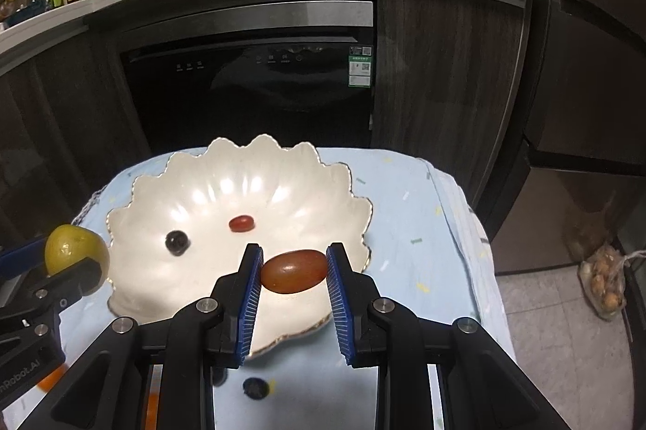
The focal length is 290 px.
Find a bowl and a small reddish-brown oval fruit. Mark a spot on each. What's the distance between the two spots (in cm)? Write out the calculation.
Bowl: pixel (301, 203), depth: about 33.6 cm
Small reddish-brown oval fruit: pixel (293, 272), depth: about 10.7 cm
Offset across the image: about 1.0 cm
Depth offset = 33.6 - 10.7 = 22.9 cm
Distance = sqrt(offset across the image^2 + depth offset^2) = sqrt(1.0^2 + 22.9^2) = 22.9 cm
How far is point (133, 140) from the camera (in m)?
0.703
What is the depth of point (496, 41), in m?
0.405
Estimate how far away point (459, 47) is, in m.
0.435
